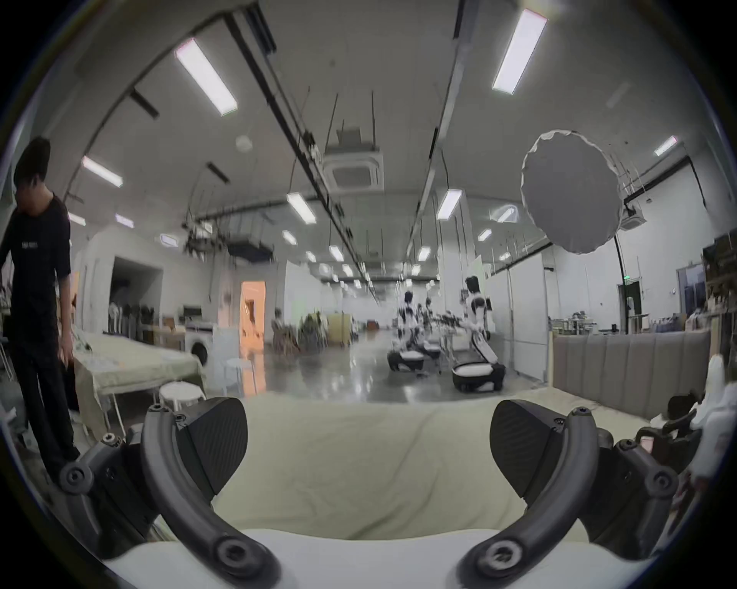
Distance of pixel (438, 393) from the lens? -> 2.63 m
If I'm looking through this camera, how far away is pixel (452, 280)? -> 6.41 m
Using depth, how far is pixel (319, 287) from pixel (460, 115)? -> 7.42 m
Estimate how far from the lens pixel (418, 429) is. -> 0.82 m
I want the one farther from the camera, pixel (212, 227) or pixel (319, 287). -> pixel (319, 287)
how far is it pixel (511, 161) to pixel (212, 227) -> 9.88 m
